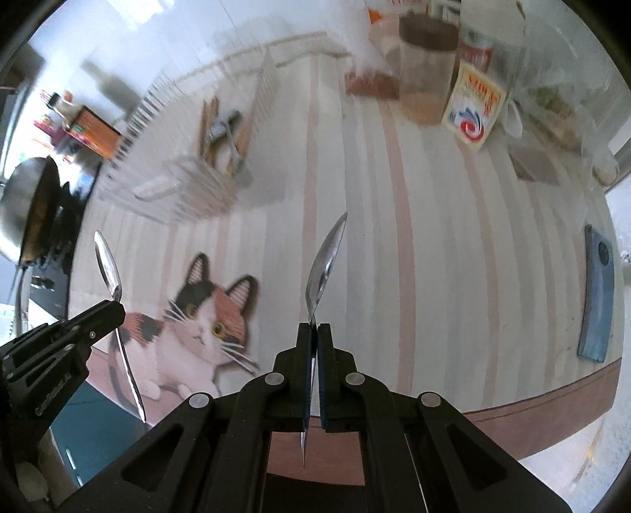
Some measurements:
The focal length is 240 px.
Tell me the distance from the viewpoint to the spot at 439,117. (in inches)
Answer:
around 8 inches
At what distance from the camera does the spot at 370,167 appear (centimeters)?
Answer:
around 22 centimeters
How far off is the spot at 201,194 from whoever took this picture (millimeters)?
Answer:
around 215 millimeters
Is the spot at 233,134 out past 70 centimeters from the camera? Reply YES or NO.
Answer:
NO
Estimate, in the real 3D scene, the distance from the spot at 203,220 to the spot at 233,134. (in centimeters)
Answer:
around 12 centimeters
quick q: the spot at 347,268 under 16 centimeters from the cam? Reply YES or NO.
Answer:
NO
